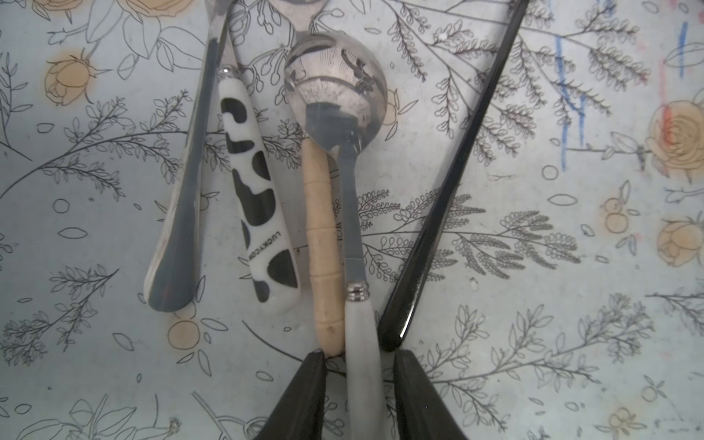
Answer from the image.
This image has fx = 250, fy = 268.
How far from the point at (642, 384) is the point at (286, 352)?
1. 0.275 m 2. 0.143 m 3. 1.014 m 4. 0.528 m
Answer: 2
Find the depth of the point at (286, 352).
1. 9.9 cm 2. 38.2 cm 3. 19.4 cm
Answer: 1
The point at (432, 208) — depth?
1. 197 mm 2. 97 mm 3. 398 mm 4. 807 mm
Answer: 2
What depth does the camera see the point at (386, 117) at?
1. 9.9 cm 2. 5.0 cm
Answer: 1
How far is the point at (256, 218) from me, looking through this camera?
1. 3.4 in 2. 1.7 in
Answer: 1
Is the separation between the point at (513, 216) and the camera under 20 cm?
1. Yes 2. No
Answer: 1
